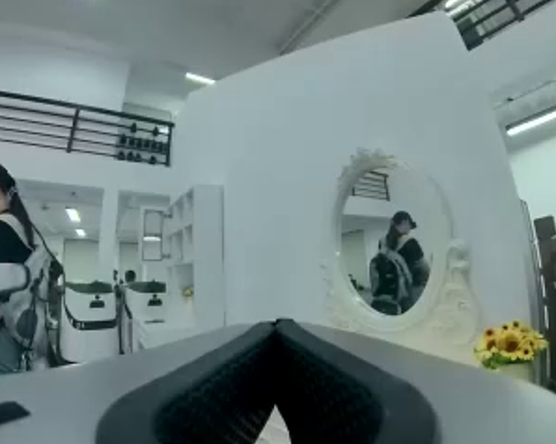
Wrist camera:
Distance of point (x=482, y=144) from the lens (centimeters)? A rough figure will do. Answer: 76 centimeters
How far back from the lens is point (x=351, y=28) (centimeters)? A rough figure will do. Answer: 468 centimeters
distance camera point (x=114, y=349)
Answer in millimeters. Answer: 2792 millimeters
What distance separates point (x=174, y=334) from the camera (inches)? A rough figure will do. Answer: 79 inches
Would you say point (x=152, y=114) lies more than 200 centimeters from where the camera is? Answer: yes
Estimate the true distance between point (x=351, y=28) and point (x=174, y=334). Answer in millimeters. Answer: 5782 millimeters
